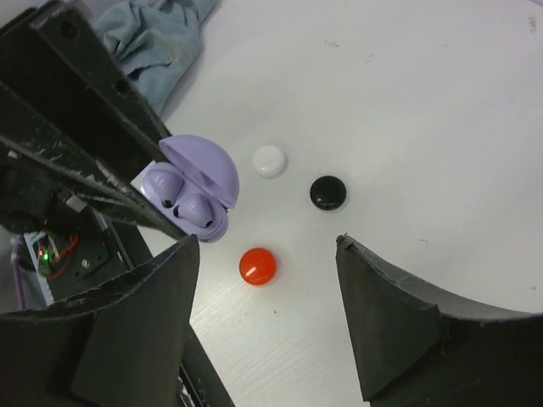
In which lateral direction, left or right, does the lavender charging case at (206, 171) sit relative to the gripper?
That's left.
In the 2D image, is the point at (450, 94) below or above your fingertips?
In the 2D image, the point at (450, 94) is above the fingertips.
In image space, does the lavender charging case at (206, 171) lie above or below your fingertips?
The lavender charging case at (206, 171) appears above the fingertips in the frame.
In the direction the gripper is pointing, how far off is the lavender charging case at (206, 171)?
Still 0.021 m.
